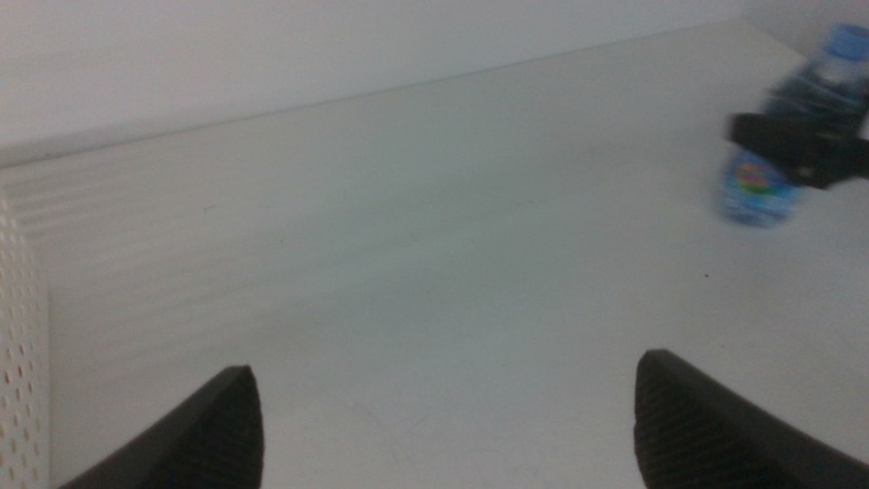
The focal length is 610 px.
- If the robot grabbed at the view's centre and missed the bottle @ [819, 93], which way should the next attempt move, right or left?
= right
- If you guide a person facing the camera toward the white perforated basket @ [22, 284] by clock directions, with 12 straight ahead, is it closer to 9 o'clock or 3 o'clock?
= 3 o'clock
